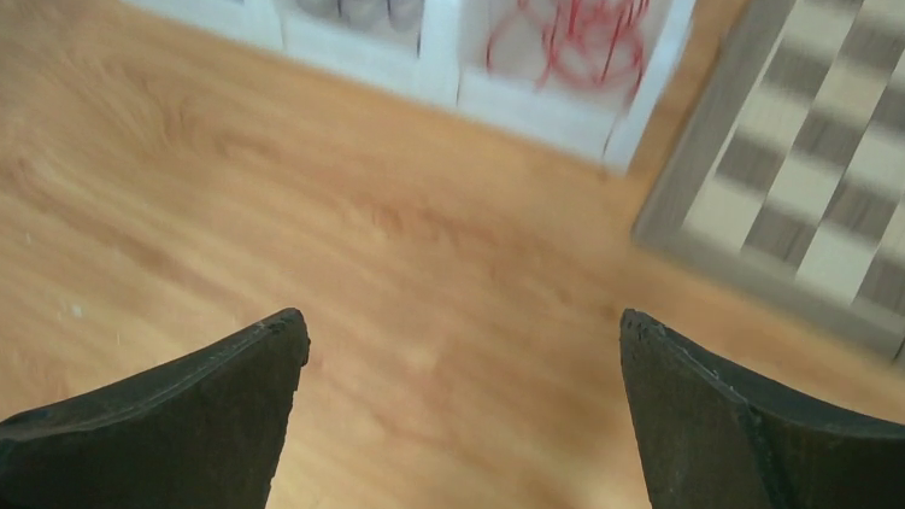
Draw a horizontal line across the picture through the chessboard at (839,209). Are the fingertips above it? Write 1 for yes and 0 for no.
0
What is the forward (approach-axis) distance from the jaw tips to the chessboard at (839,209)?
around 0.115 m
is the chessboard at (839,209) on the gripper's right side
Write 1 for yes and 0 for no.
1
